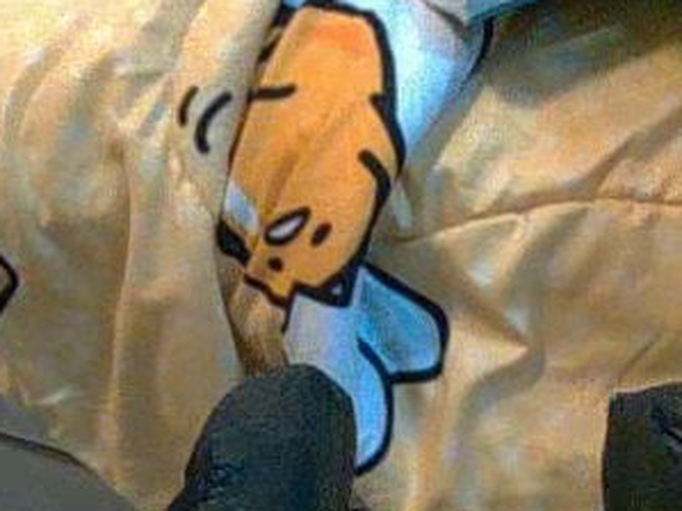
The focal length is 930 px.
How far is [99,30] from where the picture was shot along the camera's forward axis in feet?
1.604

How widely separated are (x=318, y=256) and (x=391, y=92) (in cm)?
8.0

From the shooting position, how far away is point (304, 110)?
0.440 m

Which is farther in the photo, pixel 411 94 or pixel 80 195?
pixel 80 195

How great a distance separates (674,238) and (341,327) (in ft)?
0.493

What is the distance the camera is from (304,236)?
1.375ft

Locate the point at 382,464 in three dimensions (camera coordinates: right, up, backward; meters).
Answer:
(0.020, -0.100, -0.434)

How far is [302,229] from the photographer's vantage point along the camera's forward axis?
420 mm

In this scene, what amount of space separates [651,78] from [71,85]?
0.921ft

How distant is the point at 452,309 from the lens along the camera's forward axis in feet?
1.426

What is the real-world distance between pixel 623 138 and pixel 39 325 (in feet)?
1.116

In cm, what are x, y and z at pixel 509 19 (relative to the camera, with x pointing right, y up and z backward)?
(8.3, 11.4, -46.1)

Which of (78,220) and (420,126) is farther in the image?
(78,220)

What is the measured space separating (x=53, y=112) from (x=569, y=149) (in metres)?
0.257

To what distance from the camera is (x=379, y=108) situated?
417 mm

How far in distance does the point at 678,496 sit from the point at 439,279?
0.358m

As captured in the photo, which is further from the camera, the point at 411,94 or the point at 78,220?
the point at 78,220

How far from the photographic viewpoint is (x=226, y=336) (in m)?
0.476

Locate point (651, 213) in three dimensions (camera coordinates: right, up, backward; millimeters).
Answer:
(136, 18, -399)

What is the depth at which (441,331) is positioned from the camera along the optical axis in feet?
1.434

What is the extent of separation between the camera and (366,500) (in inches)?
17.28
